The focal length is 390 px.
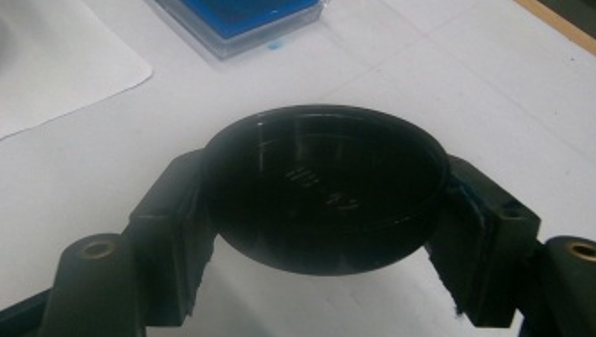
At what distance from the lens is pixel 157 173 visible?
161 mm

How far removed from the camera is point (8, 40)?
0.582ft

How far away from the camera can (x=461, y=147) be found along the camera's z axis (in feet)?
0.750

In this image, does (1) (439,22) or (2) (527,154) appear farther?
(1) (439,22)

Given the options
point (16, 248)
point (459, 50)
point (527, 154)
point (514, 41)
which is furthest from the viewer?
point (514, 41)

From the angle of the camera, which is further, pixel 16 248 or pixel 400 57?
pixel 400 57

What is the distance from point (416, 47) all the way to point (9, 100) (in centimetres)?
24.4

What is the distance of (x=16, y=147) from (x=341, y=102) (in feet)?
0.513

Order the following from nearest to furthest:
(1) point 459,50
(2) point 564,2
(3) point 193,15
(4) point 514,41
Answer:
(3) point 193,15
(1) point 459,50
(4) point 514,41
(2) point 564,2

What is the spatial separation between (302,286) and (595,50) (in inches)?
16.73

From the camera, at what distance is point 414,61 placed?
0.874 feet

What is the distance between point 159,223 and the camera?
0.221ft

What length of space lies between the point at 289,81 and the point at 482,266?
16.4 cm

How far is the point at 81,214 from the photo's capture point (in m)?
0.142

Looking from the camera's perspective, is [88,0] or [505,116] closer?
[88,0]

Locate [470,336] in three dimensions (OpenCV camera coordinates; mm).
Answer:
(71, 69, 161)

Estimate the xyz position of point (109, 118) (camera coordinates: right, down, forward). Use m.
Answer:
(-0.084, -0.022, 0.170)

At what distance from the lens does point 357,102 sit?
0.224m

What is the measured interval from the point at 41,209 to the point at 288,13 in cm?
16.6

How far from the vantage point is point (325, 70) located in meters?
0.233

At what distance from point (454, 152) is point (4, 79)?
8.97 inches

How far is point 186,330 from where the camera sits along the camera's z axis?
131mm

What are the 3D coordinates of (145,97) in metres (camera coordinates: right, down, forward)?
(-0.073, -0.034, 0.182)
